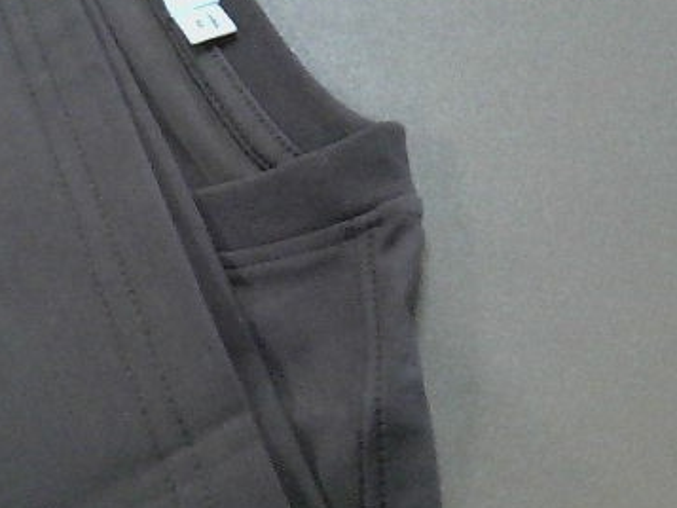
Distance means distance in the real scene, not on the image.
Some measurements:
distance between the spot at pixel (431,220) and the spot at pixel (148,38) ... 8.3 cm
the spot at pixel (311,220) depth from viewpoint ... 19.3 cm
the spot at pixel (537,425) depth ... 17.7 cm
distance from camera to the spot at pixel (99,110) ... 20.6 cm
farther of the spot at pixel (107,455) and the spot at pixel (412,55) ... the spot at pixel (412,55)
